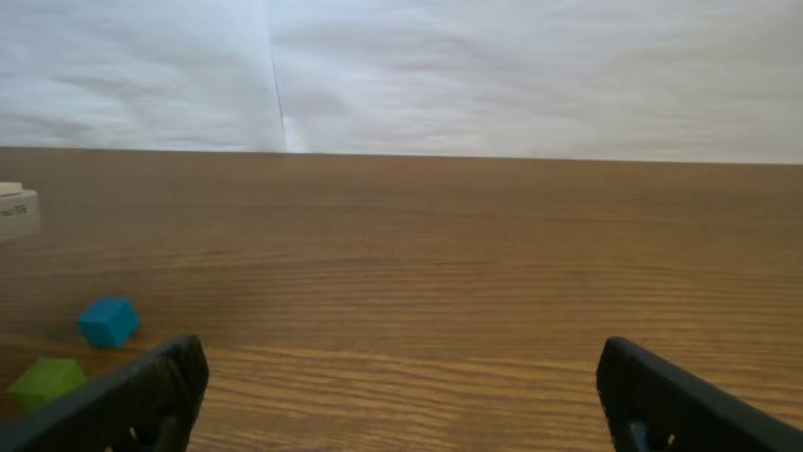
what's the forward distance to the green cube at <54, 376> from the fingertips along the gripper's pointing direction 11.0 cm
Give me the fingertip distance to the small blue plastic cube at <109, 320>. 31.0 cm
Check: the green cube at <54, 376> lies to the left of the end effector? yes
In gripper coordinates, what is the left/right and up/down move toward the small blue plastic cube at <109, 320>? 22.5 cm left, then 13.5 cm down
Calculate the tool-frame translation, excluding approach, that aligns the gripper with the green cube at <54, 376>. 22.6 cm left, then 13.4 cm down
